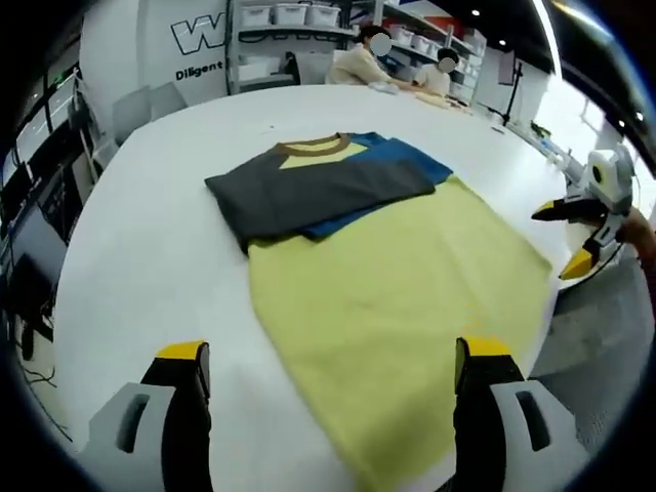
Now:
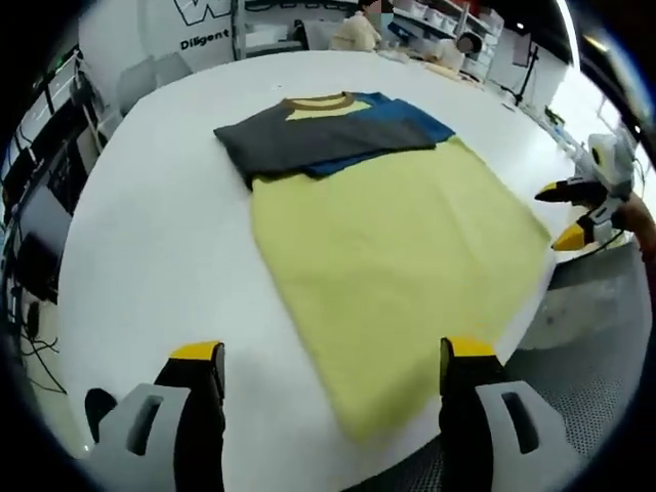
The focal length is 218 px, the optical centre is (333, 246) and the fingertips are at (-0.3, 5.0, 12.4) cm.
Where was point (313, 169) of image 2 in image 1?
[311, 231]
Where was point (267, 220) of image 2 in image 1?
[265, 292]
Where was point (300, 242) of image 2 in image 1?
[303, 315]
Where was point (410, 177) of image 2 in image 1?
[411, 230]
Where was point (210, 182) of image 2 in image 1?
[202, 241]
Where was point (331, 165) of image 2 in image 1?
[330, 224]
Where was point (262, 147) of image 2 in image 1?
[257, 205]
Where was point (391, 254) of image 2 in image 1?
[395, 319]
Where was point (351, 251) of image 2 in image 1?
[355, 322]
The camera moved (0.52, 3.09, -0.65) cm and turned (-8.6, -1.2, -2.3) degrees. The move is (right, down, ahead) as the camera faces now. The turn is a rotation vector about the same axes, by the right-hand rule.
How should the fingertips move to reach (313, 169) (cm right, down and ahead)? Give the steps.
In image 1: (311, 231)
Lens distortion: too large to triangulate
Depth by eye ≈ 21.1 cm
Right of the camera ≈ -2.0 cm
Down from the camera ≈ -7.8 cm
Offset = (right, down, depth) - fingertips = (-2.0, -7.8, 21.1) - (-0.3, 5.0, 12.4) = (-1.7, -12.8, 8.7) cm
Between the fingers? no
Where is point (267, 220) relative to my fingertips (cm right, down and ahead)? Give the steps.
In image 1: (265, 292)
Lens distortion: small
Without the rotation = (265, 292) rotated by (8.6, 1.2, 2.3) degrees = (270, 256)
Parallax in y = 256 - 220 = 36 px
Pixels from centre = 256 - 246 = 10 px
Depth = (focal length * move down - pixels from centre * move ahead) / parallax = (218 * 3.09 - 10 * (-0.65)) / 36 = (673.62 - (-6.5)) / 36 = 680.12 / 36 = 18.9 cm
Right of the camera ≈ -5.9 cm
Down from the camera ≈ -2.3 cm
Offset = (right, down, depth) - fingertips = (-5.9, -2.3, 18.9) - (-0.3, 5.0, 12.4) = (-5.6, -7.3, 6.5) cm
Between the fingers? no
